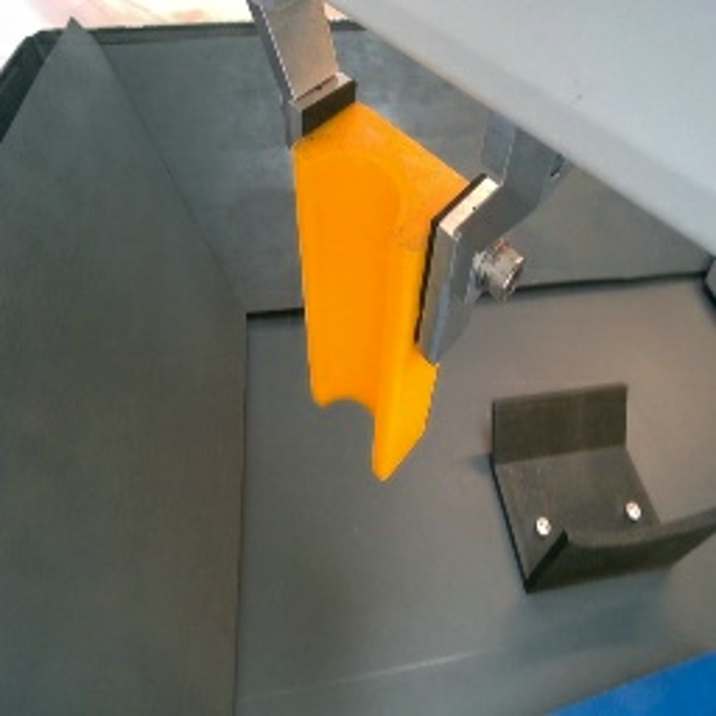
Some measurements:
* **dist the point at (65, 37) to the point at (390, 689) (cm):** 45.8
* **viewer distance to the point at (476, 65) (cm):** 7.3
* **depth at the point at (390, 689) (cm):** 28.6
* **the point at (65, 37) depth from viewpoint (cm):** 36.4
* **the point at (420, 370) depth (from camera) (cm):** 14.9
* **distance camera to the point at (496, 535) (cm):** 33.7
